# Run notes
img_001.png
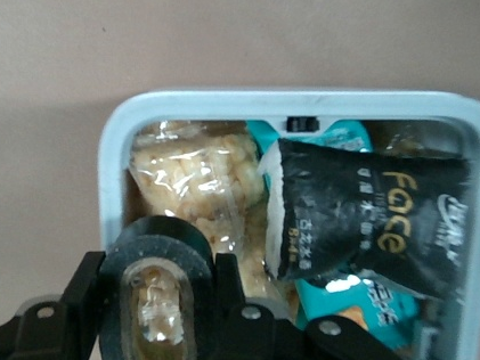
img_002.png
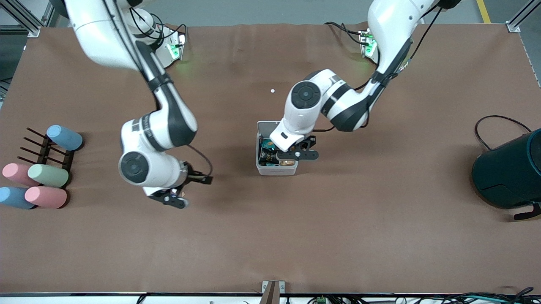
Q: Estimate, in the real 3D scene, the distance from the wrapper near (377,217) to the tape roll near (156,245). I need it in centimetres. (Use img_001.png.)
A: 8.3
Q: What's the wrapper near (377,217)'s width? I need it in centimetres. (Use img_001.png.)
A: 4.7
